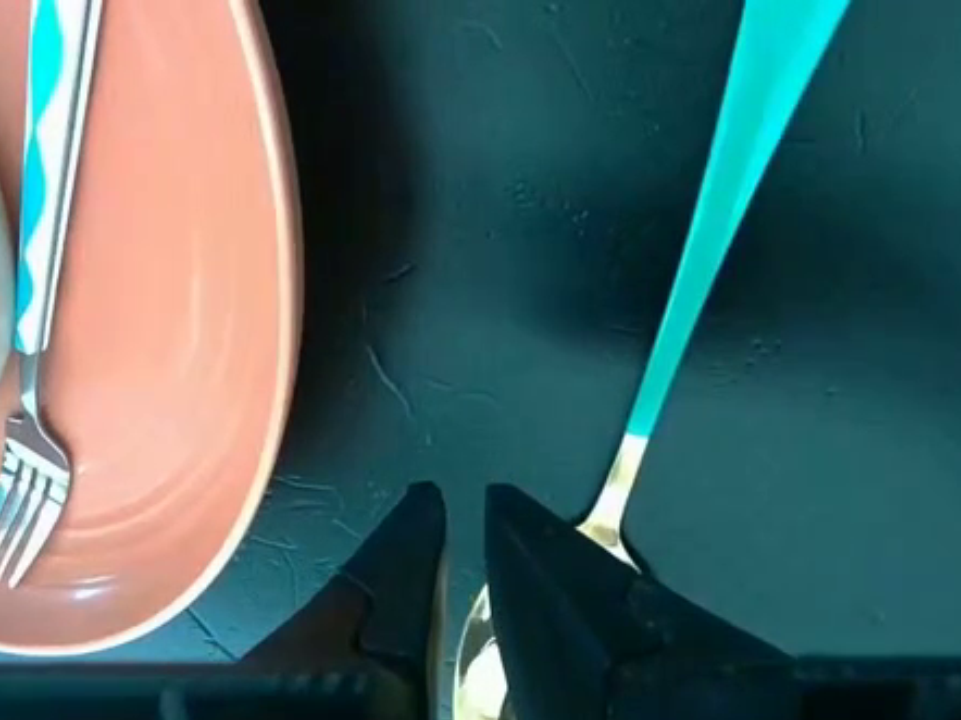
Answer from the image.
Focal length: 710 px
If a laser pointer held at the green handle at (703, 283) put its dot on the fork at (40, 262), in which direction across the image was it shining, right or left?
left

If the fork at (40, 262) is going to bump into the green handle at (703, 283) by moving sideways, it has to move which way in the picture, left or right?
right

